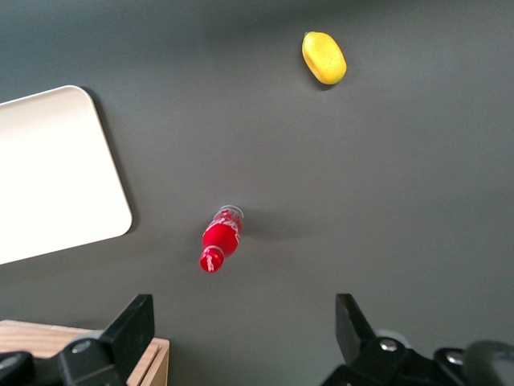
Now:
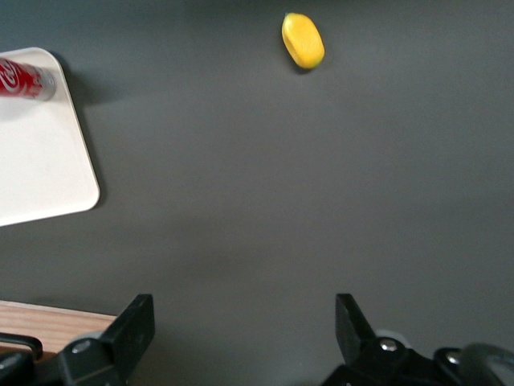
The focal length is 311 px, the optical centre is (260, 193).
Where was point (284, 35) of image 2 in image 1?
[305, 54]
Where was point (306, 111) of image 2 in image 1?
[331, 126]
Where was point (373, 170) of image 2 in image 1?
[402, 182]
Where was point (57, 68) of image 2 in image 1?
[88, 102]
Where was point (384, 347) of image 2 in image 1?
on the gripper
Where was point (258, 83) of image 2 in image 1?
[281, 102]
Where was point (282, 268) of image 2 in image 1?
[314, 284]
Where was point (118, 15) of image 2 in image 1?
[143, 47]
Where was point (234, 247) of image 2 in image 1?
[265, 265]
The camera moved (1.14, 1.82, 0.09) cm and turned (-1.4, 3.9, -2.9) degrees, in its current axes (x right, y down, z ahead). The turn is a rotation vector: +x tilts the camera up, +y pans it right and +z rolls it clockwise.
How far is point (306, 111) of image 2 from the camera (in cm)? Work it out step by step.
Same point in image 1: (331, 126)
Lens distortion: small
Without the rotation = (331, 126) rotated by (1.4, -3.9, 2.9) degrees = (313, 122)
Parallax in y = 122 - 111 = 11 px
Pixels from centre = 122 - 193 = -71 px
Depth = (focal length * move down - pixels from centre * move ahead) / parallax = (311 * 1.82 - (-71) * 0.09) / 11 = (566.02 - (-6.39)) / 11 = 572.41 / 11 = 52.0 cm
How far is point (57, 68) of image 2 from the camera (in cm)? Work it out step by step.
Same point in image 1: (88, 102)
Lens distortion: small
Without the rotation = (88, 102) rotated by (1.4, -3.9, 2.9) degrees = (63, 80)
Parallax in y = 80 - 68 = 12 px
Pixels from centre = 80 - 193 = -113 px
Depth = (focal length * move down - pixels from centre * move ahead) / parallax = (311 * 1.82 - (-113) * 0.09) / 12 = (566.02 - (-10.17)) / 12 = 576.19 / 12 = 48.0 cm
